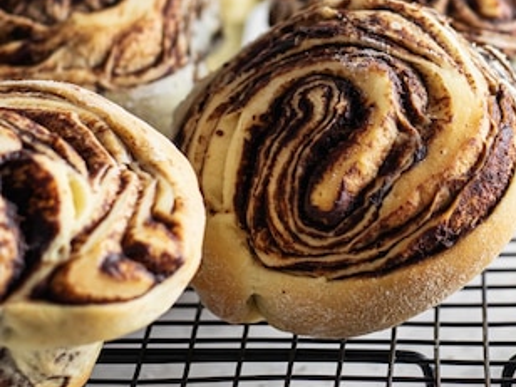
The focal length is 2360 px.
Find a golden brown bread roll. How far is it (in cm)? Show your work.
Position in the image: (356, 168)
Edge pixels: (195, 278), (506, 64)
Apparent span = √((506 - 195)² + (278 - 64)²) = 378 px
Actual span ≈ 10.6 cm
Distance = focal length × actual span / apparent span = 2360 × 10.6 / 378 = 66.2 cm
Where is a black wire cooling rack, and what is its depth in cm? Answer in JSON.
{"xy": [443, 354], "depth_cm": 70.4}
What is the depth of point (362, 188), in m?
0.656
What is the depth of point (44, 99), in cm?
66.0
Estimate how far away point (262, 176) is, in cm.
66.7
